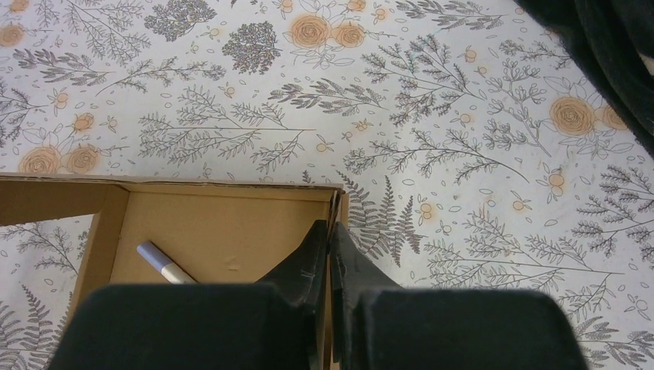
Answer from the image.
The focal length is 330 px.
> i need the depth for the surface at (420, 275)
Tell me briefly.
Around 27.2 centimeters.
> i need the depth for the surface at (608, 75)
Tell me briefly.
Around 29.5 centimeters.
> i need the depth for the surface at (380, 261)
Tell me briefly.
Around 27.6 centimeters.
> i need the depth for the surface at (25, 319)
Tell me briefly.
Around 27.5 centimeters.
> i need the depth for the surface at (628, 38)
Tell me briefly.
Around 28.9 centimeters.
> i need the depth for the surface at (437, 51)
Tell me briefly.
Around 32.5 centimeters.
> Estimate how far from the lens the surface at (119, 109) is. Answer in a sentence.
It's roughly 32.3 centimeters from the lens.
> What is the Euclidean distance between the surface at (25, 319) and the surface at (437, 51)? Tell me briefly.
Around 43.7 centimeters, point to point.
